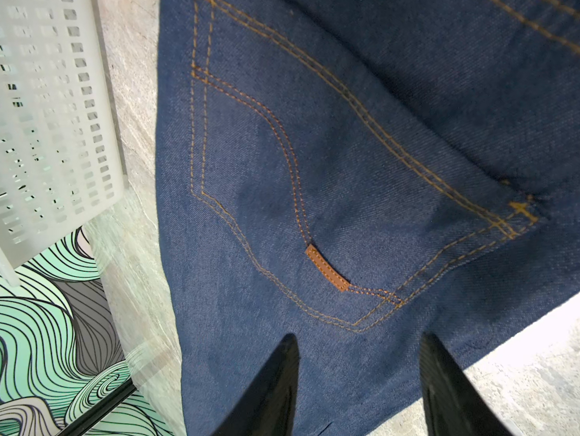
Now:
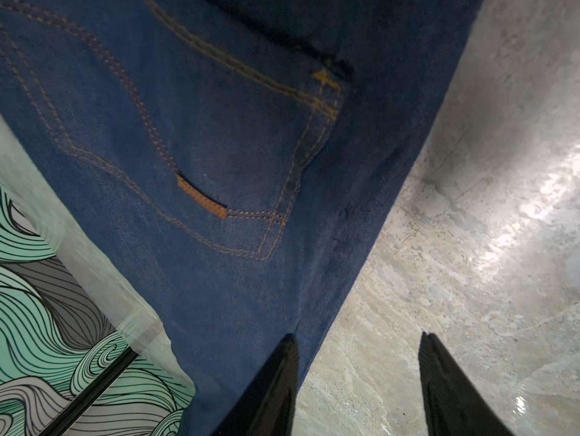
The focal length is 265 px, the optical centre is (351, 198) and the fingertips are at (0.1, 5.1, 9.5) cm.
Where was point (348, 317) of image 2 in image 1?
[403, 423]
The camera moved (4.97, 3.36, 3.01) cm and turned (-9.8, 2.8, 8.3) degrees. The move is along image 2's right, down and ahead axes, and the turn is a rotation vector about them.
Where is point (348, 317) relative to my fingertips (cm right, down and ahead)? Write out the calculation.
In image 1: (403, 423)
Lens distortion: small
With the camera's turn undone = (403, 423) rotated by (9.8, -2.8, -8.3) degrees = (410, 345)
Disparity in x = 410 - 348 = 62 px
Pixels from centre = 410 - 351 = 59 px
Depth = (focal length · move right - pixels from centre · move ahead) / disparity = (265 · 4.97 - 59 · 3.01) / 62 = (1317.05 - 177.59) / 62 = 1139.46 / 62 = 18.4 cm
Right of the camera ≈ -0.3 cm
Down from the camera ≈ 7.7 cm
Offset = (right, down, depth) - fingertips = (-0.3, 7.7, 18.4) - (0.1, 5.1, 9.5) = (-0.4, 2.6, 8.9) cm
Is that point where the fingertips would close? no
